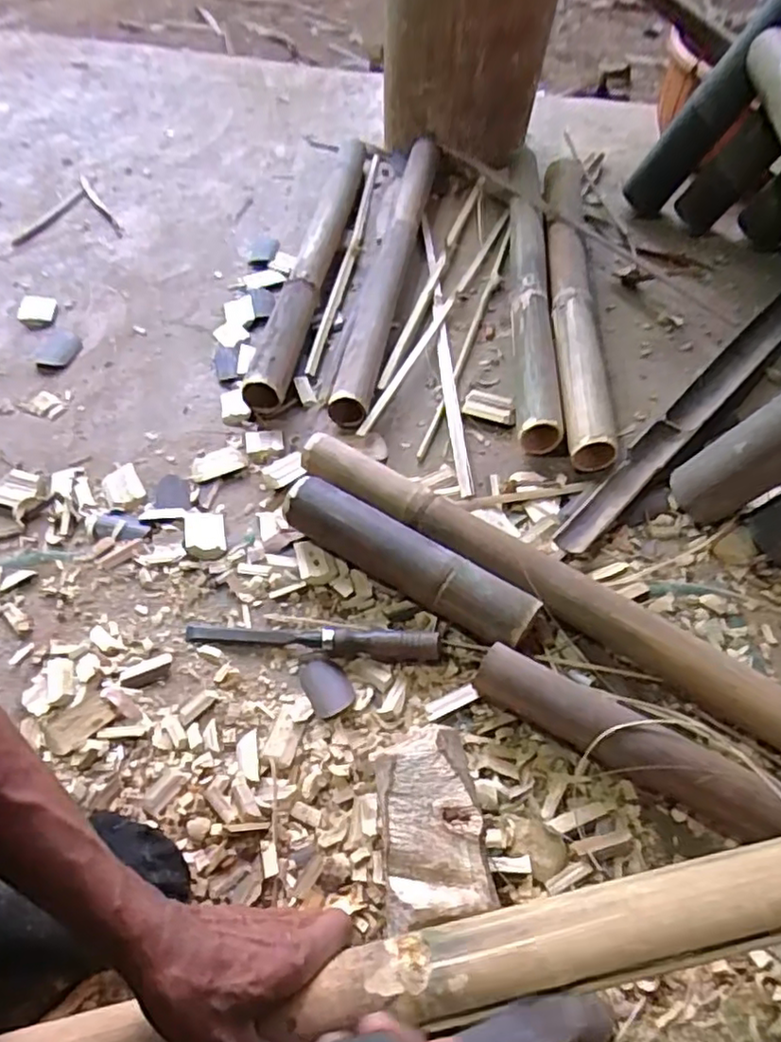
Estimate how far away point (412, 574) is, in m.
0.593
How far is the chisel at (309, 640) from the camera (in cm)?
60.7
